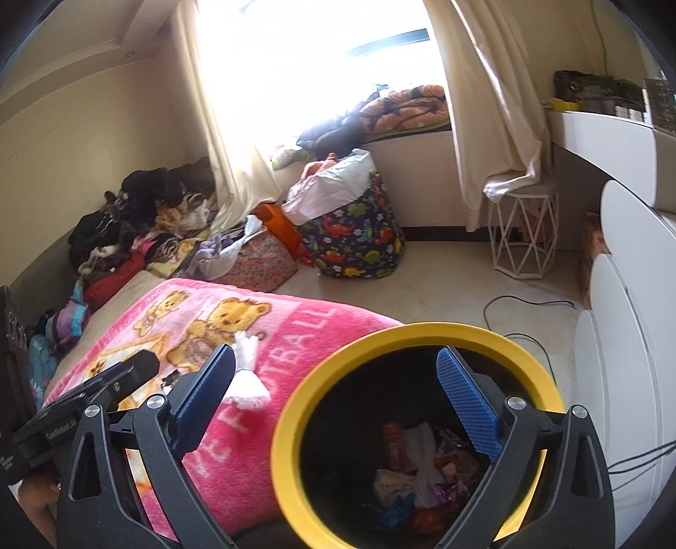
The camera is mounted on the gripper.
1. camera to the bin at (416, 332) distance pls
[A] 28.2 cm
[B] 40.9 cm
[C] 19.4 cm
A
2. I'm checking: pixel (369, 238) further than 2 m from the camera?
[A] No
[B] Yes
A
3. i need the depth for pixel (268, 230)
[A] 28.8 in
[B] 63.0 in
B
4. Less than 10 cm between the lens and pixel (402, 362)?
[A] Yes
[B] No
B
